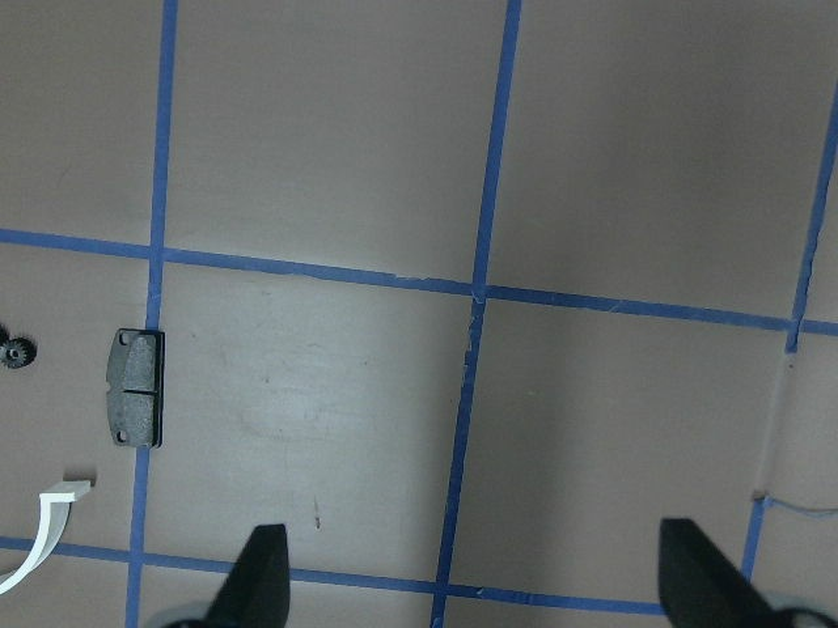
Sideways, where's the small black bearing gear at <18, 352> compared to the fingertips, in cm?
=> Best guess: 31.1 cm left.
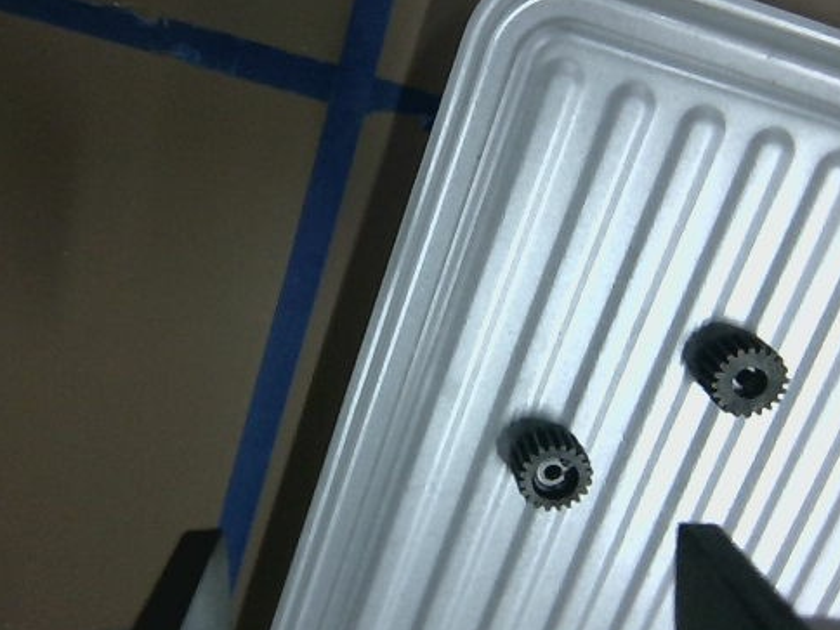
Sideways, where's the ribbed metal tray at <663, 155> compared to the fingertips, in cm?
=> Best guess: 6.2 cm right.
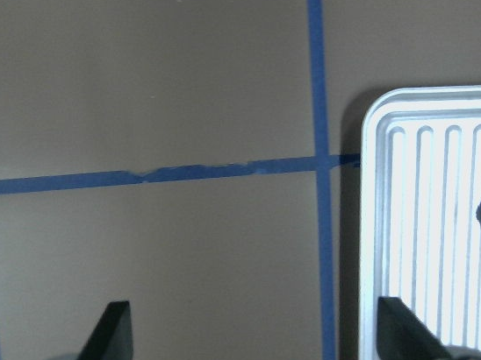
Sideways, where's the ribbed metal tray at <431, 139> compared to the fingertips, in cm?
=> Best guess: 13.5 cm right.
